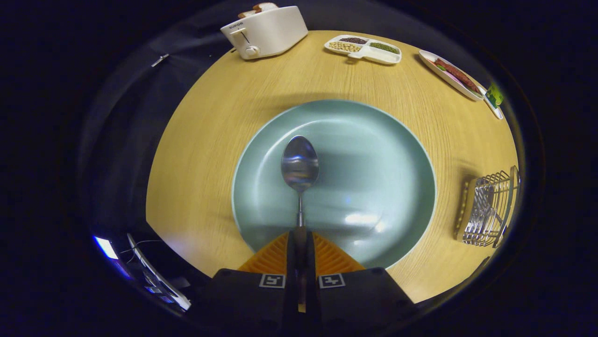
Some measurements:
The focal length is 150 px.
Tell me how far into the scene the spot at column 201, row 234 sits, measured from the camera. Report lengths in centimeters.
17.5 centimeters

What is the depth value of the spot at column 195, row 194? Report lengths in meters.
0.189 meters

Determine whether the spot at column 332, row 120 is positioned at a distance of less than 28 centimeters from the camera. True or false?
true

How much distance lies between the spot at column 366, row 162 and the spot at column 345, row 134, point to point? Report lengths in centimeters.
4.1 centimeters

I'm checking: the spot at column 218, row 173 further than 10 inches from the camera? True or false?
false

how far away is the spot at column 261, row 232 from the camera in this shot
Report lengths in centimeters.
14.3 centimeters

